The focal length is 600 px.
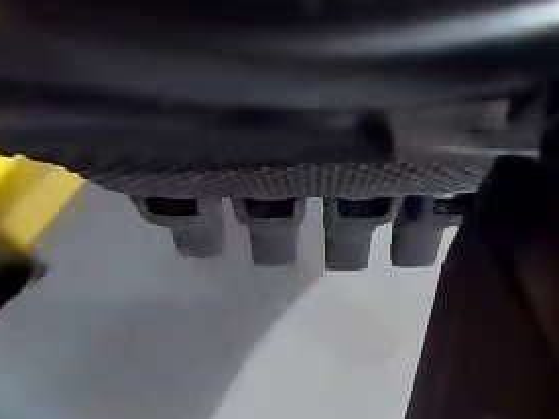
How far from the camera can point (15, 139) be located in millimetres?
67

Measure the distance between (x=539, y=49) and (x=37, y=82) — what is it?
4.2 cm

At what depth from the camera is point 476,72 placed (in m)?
0.050

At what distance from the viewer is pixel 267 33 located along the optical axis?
5.0cm

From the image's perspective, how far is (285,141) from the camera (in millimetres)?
63

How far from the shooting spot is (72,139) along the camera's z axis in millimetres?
66

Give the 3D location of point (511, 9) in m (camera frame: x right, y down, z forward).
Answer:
(0.017, -0.015, 0.048)

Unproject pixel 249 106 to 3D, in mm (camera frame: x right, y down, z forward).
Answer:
(-3, -9, 56)

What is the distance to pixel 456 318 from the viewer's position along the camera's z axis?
0.061 m

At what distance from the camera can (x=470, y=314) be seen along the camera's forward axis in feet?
0.191

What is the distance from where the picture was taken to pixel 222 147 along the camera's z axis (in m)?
0.065

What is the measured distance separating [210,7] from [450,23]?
0.018 metres

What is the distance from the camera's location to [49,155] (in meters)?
0.074

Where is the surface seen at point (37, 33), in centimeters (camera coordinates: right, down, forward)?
(-1.9, -1.4, 5.3)
